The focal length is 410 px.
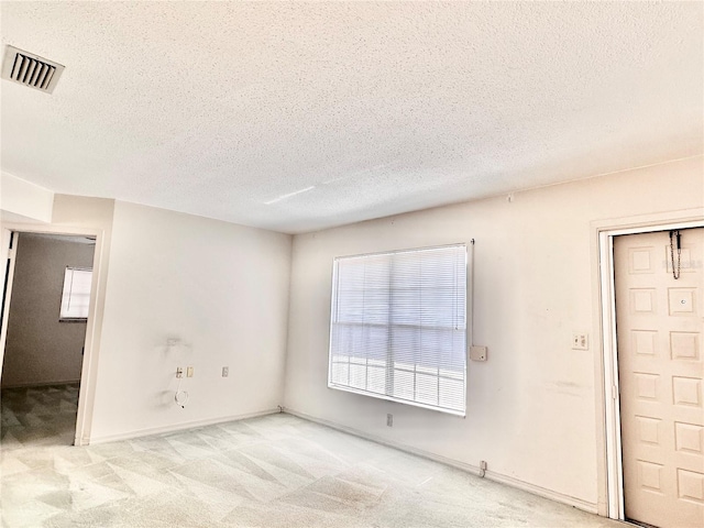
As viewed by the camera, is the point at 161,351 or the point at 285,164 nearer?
the point at 285,164

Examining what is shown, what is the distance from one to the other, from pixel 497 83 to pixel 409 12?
25.7 inches

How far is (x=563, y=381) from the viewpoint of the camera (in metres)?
3.15

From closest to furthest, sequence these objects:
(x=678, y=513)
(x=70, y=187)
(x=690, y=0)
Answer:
(x=690, y=0) < (x=678, y=513) < (x=70, y=187)

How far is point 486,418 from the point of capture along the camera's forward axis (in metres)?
3.54

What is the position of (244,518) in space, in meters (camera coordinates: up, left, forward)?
(-1.68, 0.71, 2.71)

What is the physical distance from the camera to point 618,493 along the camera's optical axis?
2.85 m

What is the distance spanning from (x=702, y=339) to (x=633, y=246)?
0.74m

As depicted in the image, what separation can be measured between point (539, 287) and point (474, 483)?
1.68 m

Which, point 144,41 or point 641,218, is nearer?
point 144,41

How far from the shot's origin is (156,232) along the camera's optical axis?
180 inches

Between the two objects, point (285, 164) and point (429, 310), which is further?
point (429, 310)

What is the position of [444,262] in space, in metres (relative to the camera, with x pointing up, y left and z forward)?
(0.02, -0.91, 4.04)

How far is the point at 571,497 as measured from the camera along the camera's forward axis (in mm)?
3012

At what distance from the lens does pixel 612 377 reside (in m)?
2.95

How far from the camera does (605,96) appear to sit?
2.03 m

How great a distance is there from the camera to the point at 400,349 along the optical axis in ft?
14.2

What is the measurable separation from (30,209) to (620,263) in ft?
16.3

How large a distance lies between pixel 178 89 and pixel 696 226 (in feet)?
10.8

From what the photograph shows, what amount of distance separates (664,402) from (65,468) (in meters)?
4.60

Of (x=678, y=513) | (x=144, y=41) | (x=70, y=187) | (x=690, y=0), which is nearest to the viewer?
(x=690, y=0)

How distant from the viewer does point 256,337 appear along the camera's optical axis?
212 inches

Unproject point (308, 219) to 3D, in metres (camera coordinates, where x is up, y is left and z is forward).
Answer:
(0.53, 0.51, 4.86)
